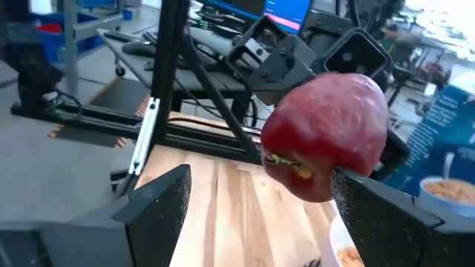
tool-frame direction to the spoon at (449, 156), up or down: Down.
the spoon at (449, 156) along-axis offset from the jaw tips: 26.7 cm.
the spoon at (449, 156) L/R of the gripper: Right.
